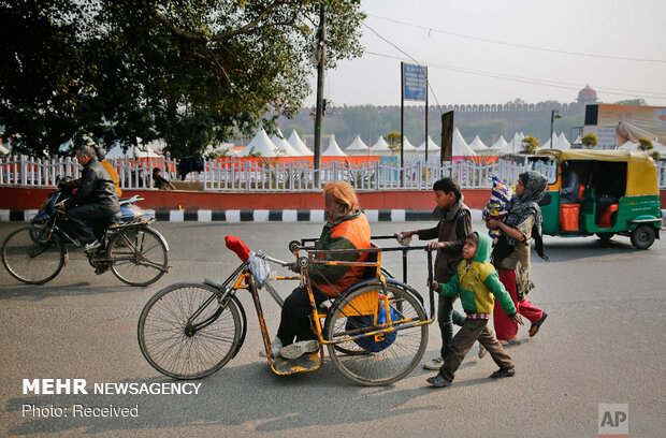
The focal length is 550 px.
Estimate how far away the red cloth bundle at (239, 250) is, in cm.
349.6
